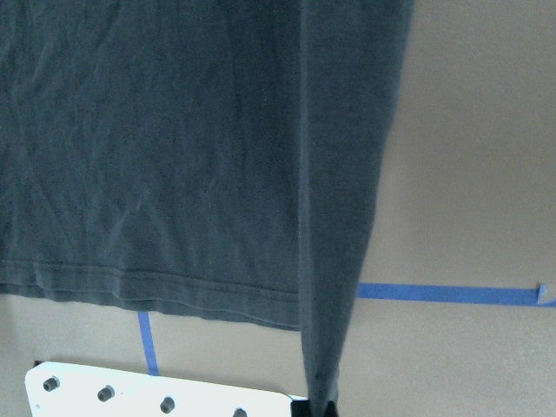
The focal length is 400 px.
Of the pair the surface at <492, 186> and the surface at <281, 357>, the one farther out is the surface at <281, 357>.
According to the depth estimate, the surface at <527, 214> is 0.21 m from the camera.
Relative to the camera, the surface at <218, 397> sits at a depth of 0.28 m.
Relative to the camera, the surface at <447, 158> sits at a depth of 0.22 m.
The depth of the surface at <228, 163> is 0.26 m.
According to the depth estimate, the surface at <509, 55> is 0.20 m from the camera.
